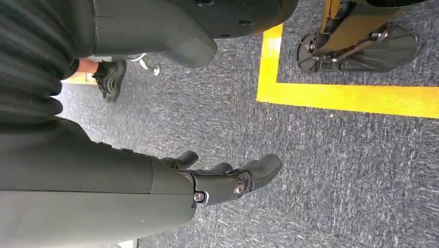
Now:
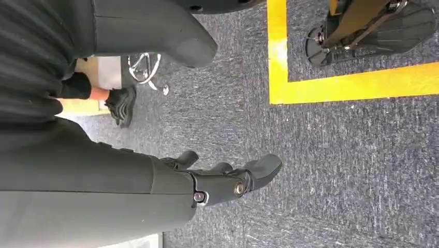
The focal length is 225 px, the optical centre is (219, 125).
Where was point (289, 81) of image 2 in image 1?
[277, 81]
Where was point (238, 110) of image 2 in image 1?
[225, 102]
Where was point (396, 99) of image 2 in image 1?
[371, 115]
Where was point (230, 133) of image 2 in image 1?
[215, 122]
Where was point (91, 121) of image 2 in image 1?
[76, 90]
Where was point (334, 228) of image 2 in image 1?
[298, 223]
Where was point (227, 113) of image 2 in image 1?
[214, 103]
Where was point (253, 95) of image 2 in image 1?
[242, 90]
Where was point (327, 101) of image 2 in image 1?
[309, 106]
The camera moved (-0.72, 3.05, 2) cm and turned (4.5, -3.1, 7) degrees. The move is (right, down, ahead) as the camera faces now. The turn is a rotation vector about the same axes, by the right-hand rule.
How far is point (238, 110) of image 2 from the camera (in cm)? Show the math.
In image 1: (225, 102)
Lens distortion: small
With the camera's turn undone = (225, 102) rotated by (-4.5, 3.1, -7) degrees = (235, 118)
Parallax in y = 118 - 110 = 8 px, too small to triangulate
Depth: about 84.4 cm
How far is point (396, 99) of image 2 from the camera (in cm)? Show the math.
In image 1: (371, 115)
Lens distortion: small
With the camera's turn undone = (371, 115) rotated by (-4.5, 3.1, -7) degrees = (387, 113)
Parallax in y = 113 - 99 = 14 px
Pixels from centre = 113 - 125 = -12 px
Depth = (focal length * move down - pixels from centre * move ahead) / parallax = (225 * 3.05 - (-12) * 2) / 14 = (686.25 - (-24)) / 14 = 710.25 / 14 = 50.7 cm
